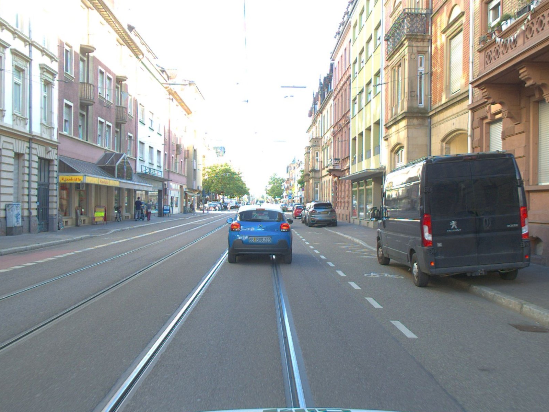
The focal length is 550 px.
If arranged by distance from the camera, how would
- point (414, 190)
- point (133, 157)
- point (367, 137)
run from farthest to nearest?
point (133, 157) > point (367, 137) > point (414, 190)

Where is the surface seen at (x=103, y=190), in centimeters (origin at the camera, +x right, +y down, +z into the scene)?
(-1201, -106, 3898)

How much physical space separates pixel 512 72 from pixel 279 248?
7.00 m

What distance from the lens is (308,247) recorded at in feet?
65.5

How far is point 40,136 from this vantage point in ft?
87.9

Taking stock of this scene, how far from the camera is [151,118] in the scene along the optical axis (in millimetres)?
54035

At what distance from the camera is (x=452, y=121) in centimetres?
2079

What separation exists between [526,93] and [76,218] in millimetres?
25790

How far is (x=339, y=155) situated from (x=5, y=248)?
121 ft

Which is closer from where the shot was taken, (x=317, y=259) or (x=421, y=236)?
(x=421, y=236)

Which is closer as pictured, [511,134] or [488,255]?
[488,255]

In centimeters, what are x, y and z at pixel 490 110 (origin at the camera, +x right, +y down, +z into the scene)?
(669, -283, 1709)

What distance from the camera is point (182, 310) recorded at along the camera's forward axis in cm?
800

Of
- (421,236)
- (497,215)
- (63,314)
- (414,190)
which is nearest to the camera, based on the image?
(63,314)

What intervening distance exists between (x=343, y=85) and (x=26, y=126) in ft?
97.3

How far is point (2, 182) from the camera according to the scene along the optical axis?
2328cm

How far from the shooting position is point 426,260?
34.7 feet

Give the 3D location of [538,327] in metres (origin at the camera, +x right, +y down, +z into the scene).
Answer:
(3.67, 1.61, 7.67)

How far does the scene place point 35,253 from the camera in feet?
58.9

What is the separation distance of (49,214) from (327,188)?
38408mm

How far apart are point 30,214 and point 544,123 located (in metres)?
21.9

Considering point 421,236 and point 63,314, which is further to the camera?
point 421,236

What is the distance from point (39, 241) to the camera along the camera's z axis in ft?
70.2
